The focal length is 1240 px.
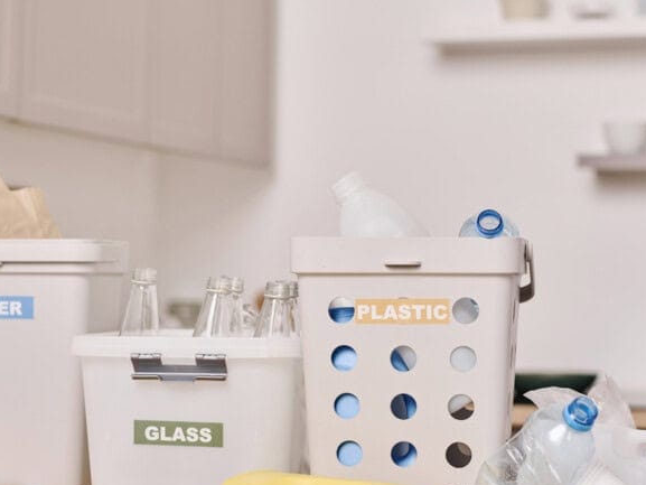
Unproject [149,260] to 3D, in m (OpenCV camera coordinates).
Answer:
(-0.57, 0.06, 4.13)

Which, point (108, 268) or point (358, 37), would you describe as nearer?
point (108, 268)

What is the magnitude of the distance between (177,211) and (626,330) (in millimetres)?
1546

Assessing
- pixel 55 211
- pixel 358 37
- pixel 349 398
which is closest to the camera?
pixel 349 398

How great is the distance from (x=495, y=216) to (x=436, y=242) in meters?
0.08

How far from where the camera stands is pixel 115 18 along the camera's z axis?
11.0 ft

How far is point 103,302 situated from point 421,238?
397 mm

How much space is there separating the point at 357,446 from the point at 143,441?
0.23 metres

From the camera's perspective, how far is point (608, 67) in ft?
12.5

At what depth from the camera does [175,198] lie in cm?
423

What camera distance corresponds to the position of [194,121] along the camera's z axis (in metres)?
3.72

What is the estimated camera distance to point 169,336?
1.36 meters

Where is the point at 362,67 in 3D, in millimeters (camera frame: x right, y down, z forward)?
(129, -573, 4054)

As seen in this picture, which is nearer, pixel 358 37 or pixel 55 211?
pixel 55 211

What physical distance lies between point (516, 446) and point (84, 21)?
7.51 ft

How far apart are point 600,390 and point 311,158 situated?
9.34 feet

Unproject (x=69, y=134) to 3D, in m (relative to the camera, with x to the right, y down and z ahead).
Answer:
(-0.69, -0.30, 3.45)

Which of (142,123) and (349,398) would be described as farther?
(142,123)

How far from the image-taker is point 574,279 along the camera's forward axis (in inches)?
150

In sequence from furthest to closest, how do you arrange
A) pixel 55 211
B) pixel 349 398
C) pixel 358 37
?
1. pixel 358 37
2. pixel 55 211
3. pixel 349 398

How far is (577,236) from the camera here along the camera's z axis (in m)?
3.81

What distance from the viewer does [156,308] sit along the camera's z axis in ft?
4.72

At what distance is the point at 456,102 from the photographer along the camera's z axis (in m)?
3.96
